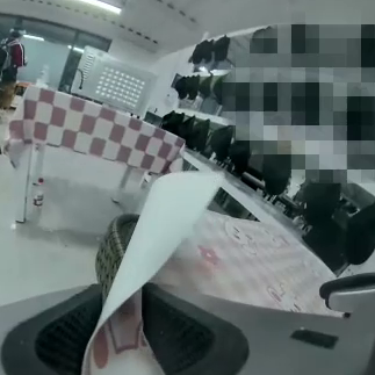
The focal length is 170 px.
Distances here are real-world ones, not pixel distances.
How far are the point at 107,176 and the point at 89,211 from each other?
0.86 meters

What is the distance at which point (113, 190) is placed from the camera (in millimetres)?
1686

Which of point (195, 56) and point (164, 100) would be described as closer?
point (195, 56)

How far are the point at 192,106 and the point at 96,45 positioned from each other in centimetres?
409.8

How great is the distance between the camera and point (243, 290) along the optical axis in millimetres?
206

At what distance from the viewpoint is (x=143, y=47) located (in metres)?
4.10

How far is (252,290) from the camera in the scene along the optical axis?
218 mm

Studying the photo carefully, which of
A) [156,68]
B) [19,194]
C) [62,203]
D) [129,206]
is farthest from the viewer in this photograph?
[156,68]

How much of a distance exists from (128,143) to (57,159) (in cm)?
145.6

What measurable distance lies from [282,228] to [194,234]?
845 mm

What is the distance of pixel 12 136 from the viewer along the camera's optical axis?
17.74 inches

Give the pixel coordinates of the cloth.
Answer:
(131, 368)

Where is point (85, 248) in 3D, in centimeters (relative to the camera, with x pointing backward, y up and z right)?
(-84.3, -36.0, -56.4)

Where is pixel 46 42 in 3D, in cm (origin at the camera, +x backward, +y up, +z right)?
(-273.0, 384.3, -306.1)

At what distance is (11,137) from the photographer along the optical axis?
447mm

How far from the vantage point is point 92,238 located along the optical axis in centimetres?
95.2

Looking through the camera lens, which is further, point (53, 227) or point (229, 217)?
point (53, 227)

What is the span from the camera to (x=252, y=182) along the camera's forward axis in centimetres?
212.6
